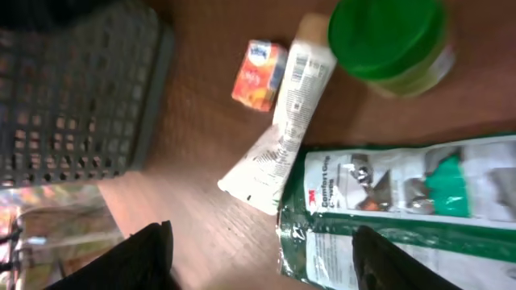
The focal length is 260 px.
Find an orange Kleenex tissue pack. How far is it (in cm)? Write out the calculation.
Pixel: (262, 68)
Edge pixels: (249, 106), (271, 42)
Apparent size = √((271 − 249)² + (106 − 42)²) = 68 px
Real size ≈ 7.9 cm
Depth = focal length × real size ÷ apparent size = 260 × 7.9 ÷ 68 = 30.2 cm
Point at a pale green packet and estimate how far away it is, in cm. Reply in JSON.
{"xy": [457, 234], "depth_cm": 17.9}
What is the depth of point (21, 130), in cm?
38.4
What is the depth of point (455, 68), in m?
0.20
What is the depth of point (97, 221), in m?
2.03
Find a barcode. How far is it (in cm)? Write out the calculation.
Pixel: (301, 60)
Edge pixels: (296, 81), (302, 55)
Apparent size = √((302 − 296)² + (81 − 55)²) = 27 px
Real size ≈ 2.5 cm
Depth = focal length × real size ÷ apparent size = 260 × 2.5 ÷ 27 = 24.1 cm
